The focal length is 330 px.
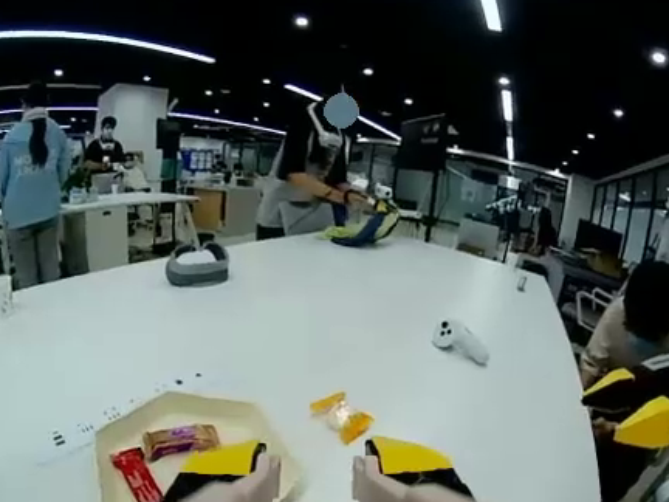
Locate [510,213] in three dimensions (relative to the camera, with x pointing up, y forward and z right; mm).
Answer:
(662, 4657, 2794)

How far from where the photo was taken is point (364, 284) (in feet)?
3.122

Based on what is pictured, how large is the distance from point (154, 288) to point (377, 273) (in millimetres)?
693

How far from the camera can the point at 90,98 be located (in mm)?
4086

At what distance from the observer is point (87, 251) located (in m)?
2.039

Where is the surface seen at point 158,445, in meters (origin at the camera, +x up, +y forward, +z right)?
(-0.199, 0.259, -0.181)

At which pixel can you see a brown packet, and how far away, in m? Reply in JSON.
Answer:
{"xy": [180, 440], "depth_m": 0.273}

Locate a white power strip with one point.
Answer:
(120, 412)

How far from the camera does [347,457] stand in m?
0.317

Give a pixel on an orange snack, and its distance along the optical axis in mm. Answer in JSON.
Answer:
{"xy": [343, 416], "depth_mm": 367}

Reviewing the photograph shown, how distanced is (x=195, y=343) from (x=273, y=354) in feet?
0.450

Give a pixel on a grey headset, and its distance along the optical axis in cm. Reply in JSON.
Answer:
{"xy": [195, 271], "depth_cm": 75.5}

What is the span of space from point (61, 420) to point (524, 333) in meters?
0.970

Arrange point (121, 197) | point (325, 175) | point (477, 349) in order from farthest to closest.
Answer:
point (121, 197), point (325, 175), point (477, 349)

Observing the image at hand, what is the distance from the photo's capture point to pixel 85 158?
2.861 metres

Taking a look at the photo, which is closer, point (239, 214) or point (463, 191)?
point (239, 214)

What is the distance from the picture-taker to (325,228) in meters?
1.752

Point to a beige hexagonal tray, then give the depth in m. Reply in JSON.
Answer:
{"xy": [242, 412], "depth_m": 0.336}

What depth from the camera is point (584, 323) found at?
1.847m

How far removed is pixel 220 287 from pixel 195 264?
0.285ft

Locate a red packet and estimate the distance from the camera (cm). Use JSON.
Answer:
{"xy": [135, 476], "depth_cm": 21.1}

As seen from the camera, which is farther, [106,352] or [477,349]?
[477,349]

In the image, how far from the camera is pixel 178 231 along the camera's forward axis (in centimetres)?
385.4
